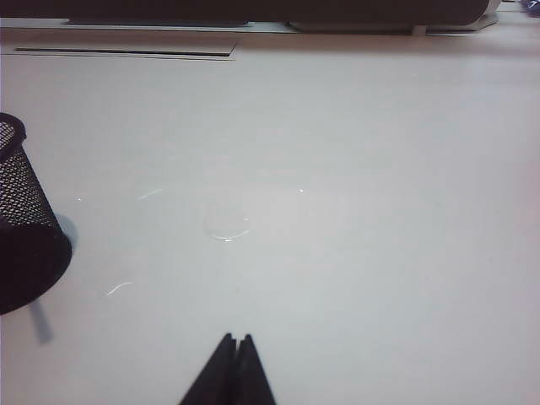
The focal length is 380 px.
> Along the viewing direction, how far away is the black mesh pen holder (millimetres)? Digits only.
268
